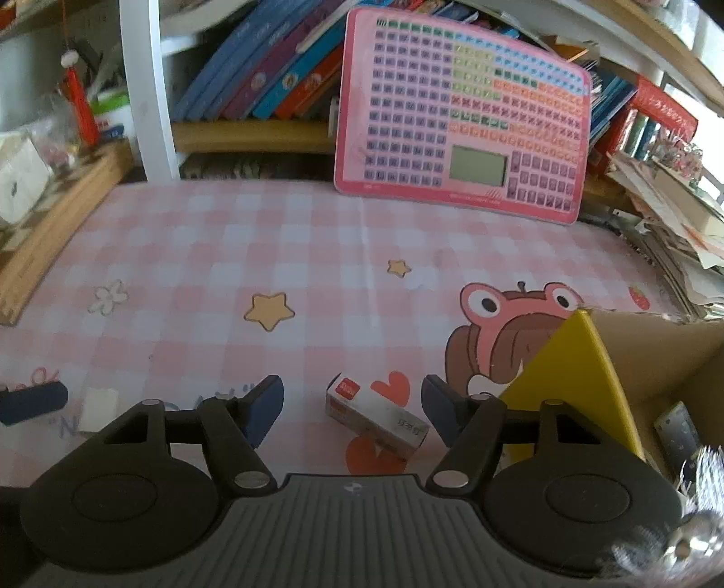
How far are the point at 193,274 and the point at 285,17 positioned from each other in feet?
1.042

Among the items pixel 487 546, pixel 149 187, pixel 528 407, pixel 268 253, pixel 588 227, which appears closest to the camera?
pixel 487 546

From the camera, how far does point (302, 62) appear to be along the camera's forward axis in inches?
13.01

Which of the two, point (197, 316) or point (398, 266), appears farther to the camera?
point (398, 266)

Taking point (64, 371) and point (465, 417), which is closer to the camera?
point (465, 417)

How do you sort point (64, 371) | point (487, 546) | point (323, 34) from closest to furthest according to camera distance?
point (487, 546)
point (64, 371)
point (323, 34)

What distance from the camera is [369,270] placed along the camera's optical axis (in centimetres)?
27.3

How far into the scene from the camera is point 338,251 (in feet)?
0.935

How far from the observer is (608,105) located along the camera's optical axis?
33.2 centimetres

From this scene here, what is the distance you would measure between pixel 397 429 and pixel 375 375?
0.056 meters

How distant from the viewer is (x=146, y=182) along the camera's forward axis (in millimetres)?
350

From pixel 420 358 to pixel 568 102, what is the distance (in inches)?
14.58

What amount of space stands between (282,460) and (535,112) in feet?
1.387

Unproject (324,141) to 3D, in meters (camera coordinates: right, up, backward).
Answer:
(-0.028, 0.181, -0.354)

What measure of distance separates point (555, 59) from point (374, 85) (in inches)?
9.38

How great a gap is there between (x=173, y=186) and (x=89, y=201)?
110 millimetres

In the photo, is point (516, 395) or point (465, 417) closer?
point (465, 417)

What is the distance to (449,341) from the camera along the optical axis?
23.3 cm

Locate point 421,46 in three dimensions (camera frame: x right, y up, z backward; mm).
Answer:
(76, 269, -278)

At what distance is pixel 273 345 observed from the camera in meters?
0.218

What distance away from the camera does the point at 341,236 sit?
0.299 meters

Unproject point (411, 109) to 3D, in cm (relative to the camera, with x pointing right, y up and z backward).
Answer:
(6.4, 20.0, -30.8)

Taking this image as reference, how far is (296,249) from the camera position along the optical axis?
282 millimetres
